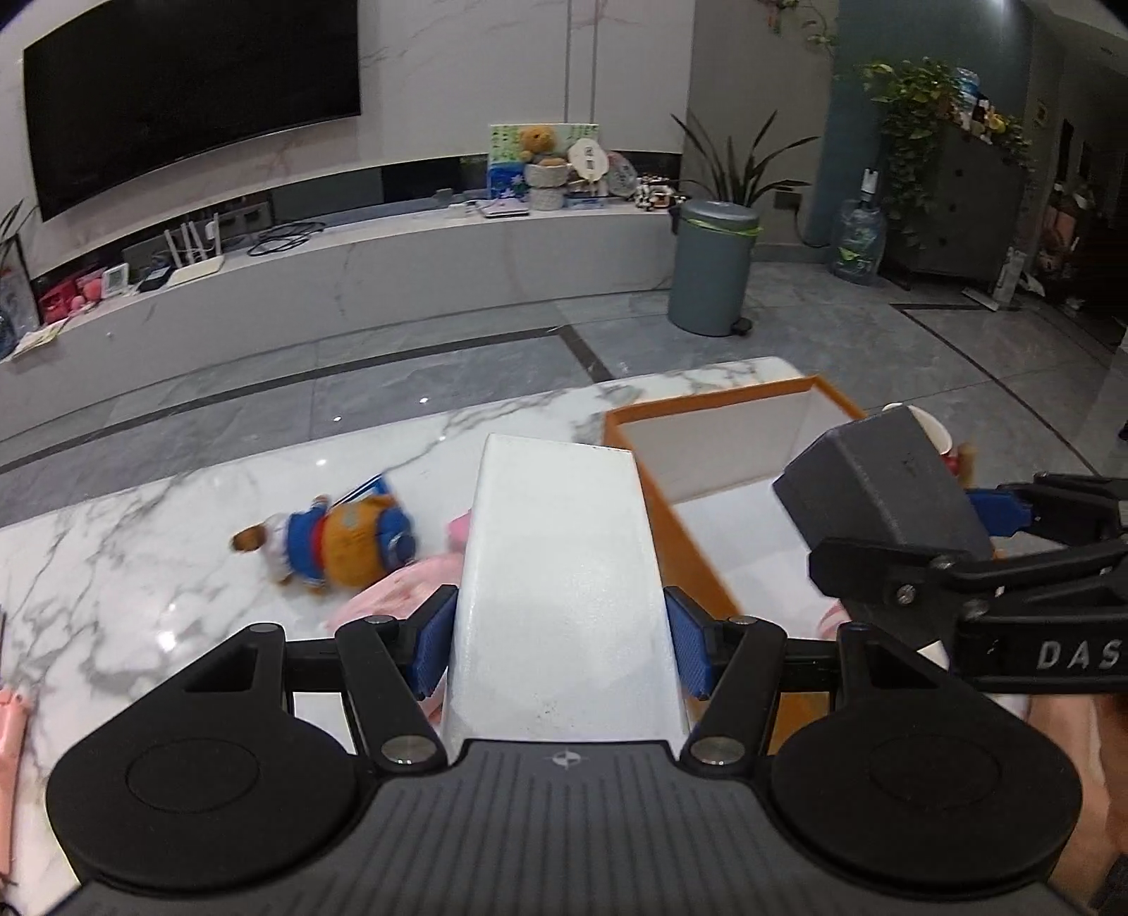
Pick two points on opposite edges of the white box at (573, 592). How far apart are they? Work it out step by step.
Actual span ≈ 5.3 cm
Opposite edges: (458, 598), (663, 589)
Span in the image = √((663 − 458)² + (598 − 589)²) = 205 px
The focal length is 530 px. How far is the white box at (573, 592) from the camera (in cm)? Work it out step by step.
Depth = focal length × actual span / span in the image = 530 × 5.3 / 205 = 13.7 cm
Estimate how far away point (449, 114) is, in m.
1.416
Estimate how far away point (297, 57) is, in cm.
102.8
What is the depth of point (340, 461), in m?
0.502
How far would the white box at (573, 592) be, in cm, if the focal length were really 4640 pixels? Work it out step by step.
Depth = focal length × actual span / span in the image = 4640 × 5.3 / 205 = 120.0 cm
